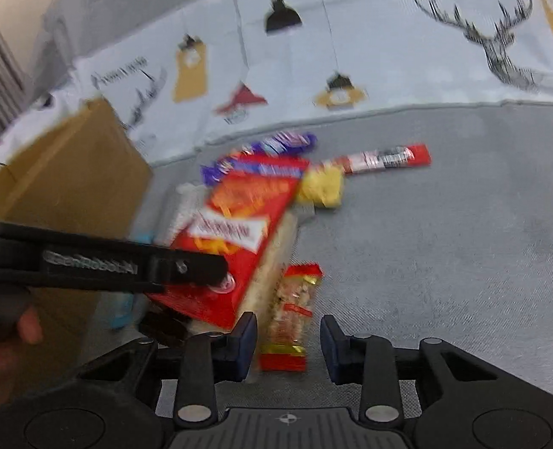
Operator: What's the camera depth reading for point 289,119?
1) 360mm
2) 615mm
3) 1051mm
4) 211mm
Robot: 1
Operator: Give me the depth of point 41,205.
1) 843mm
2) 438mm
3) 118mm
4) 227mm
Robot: 4
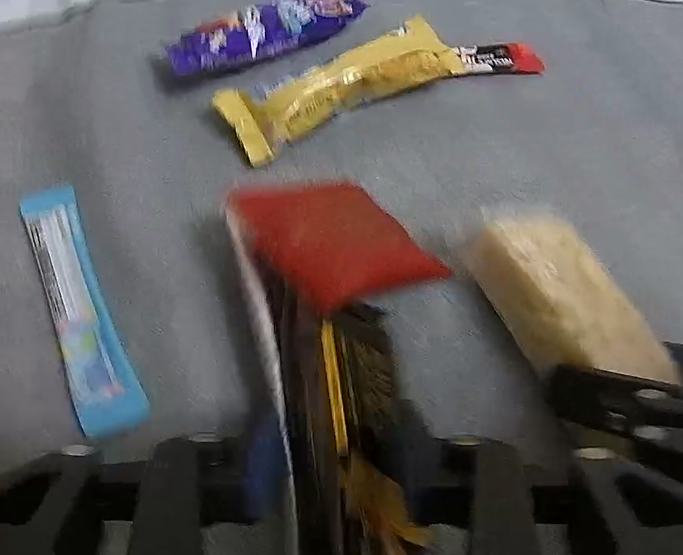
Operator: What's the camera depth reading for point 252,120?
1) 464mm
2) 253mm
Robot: 2
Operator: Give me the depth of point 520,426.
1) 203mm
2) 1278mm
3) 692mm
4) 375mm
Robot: 1
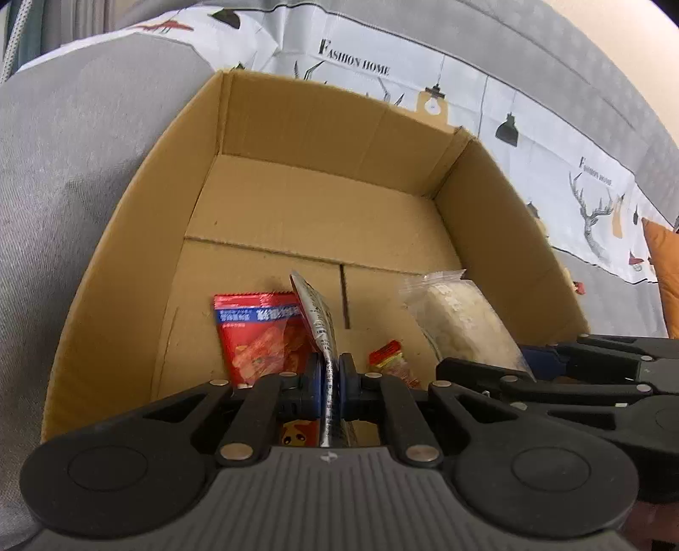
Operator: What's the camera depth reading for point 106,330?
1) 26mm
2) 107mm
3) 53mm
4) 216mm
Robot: 2
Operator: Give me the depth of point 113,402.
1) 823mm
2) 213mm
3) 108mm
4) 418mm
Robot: 3
